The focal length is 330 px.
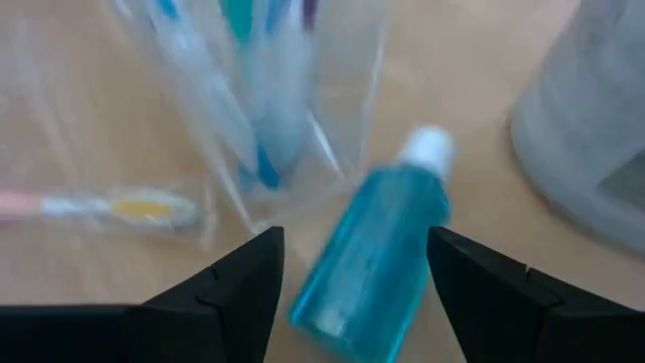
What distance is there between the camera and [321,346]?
0.366ft

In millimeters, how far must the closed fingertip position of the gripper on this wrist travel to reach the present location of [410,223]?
24

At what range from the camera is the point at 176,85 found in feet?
0.59

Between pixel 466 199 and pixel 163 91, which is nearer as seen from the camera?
pixel 466 199

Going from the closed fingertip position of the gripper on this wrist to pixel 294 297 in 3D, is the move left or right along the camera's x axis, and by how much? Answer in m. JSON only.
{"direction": "left", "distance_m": 0.021}

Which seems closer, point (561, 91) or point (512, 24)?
point (561, 91)

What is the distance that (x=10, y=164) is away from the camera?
0.15 m

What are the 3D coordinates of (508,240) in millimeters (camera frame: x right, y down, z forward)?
(76, 24, 133)

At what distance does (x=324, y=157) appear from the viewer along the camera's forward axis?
0.15 metres

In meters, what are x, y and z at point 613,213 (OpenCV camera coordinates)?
(0.100, 0.011, 0.111)

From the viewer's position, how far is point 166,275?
12.5 cm

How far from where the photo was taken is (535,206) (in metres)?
0.14

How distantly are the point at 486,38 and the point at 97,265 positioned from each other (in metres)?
0.24

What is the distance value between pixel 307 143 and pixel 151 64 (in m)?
0.11

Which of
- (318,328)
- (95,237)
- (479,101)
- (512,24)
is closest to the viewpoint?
(318,328)

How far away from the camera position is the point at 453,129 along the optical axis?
0.16 metres

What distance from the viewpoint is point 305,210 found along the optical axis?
0.14m

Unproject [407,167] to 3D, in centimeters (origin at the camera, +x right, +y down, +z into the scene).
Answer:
(3.3, -0.6, 12.9)

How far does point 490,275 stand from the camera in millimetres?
72

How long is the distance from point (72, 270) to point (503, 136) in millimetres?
199

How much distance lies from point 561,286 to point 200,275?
7.5 centimetres

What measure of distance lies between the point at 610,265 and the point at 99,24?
30.7 cm

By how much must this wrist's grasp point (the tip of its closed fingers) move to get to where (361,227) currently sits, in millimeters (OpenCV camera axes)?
(3, -2, 9)

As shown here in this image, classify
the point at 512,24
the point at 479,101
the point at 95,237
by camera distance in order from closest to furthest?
the point at 95,237 < the point at 479,101 < the point at 512,24

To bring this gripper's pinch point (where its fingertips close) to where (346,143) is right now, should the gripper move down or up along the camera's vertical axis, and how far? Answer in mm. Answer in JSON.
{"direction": "up", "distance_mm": 37}

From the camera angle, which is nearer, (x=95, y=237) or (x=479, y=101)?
(x=95, y=237)
